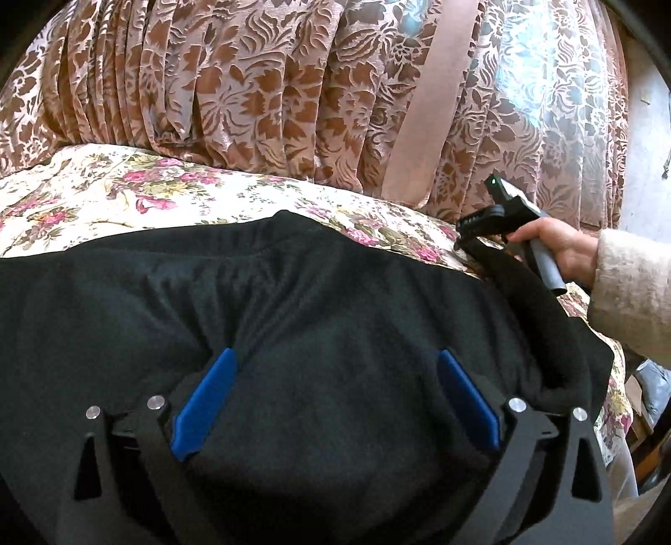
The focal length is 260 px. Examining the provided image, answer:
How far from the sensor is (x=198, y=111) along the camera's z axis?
350 mm

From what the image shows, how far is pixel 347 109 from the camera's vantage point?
412mm

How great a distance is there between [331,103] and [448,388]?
50.6cm

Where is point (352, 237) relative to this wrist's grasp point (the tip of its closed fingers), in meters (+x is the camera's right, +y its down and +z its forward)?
(0.022, -0.088, 0.178)

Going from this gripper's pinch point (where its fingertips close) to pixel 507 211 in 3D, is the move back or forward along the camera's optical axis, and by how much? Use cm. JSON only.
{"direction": "forward", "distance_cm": 14.8}

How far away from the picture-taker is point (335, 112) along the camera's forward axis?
16.72 inches

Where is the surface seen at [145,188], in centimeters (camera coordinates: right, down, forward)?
(-25.9, -12.7, 26.7)

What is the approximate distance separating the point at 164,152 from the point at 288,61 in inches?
11.46

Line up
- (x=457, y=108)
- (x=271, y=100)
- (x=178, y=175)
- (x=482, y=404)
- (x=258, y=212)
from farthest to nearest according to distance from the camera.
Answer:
1. (x=457, y=108)
2. (x=271, y=100)
3. (x=178, y=175)
4. (x=258, y=212)
5. (x=482, y=404)

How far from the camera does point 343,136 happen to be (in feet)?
1.477

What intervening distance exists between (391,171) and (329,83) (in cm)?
23.2

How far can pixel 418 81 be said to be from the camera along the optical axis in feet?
1.239

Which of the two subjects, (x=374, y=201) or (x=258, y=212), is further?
(x=374, y=201)

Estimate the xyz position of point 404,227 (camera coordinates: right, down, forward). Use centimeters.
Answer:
(12.0, -9.2, 42.5)

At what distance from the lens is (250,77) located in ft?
1.081

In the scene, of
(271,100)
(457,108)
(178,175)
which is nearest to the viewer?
(178,175)

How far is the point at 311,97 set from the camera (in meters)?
0.388

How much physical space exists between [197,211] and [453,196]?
1.988 feet

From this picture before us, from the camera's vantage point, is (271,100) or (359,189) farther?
(359,189)

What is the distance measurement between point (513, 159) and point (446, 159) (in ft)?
0.633

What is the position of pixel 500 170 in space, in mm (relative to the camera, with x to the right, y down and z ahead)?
(428, -285, 520)

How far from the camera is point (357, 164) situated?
0.482 meters

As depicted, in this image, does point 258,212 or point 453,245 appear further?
point 453,245

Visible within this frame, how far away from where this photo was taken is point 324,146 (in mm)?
481

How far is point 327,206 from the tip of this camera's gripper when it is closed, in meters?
0.299

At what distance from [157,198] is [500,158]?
2.371ft

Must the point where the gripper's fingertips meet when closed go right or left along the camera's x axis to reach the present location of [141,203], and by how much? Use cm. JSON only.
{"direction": "left", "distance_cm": 22.1}
